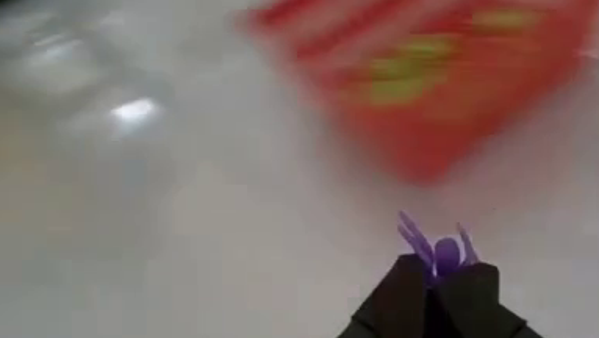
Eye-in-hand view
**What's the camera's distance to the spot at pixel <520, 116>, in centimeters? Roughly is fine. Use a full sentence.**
The spot at pixel <520, 116> appears at a camera distance of 23 cm.

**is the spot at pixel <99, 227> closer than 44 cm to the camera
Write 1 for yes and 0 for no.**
1

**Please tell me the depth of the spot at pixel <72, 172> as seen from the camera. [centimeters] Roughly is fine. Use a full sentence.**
The spot at pixel <72, 172> has a depth from the camera of 30 cm.

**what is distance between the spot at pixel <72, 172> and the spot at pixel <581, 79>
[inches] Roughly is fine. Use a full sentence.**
As the crow flies, the spot at pixel <72, 172> to the spot at pixel <581, 79> is 11 in.

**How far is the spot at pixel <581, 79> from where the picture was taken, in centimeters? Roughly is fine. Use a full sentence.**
Measured from the camera, the spot at pixel <581, 79> is 23 cm away.

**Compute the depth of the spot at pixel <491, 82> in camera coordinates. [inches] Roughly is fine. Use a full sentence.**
In camera coordinates, the spot at pixel <491, 82> has a depth of 8 in.

